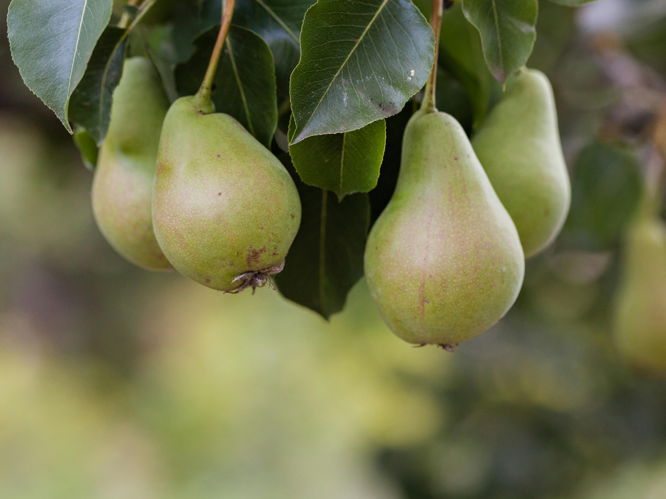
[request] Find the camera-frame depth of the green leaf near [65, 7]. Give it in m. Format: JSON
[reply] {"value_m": 0.332}
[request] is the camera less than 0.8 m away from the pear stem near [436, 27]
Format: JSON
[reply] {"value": true}
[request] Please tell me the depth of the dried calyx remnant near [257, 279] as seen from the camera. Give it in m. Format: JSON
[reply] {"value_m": 0.354}
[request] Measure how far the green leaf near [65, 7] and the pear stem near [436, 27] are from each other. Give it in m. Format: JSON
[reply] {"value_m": 0.144}
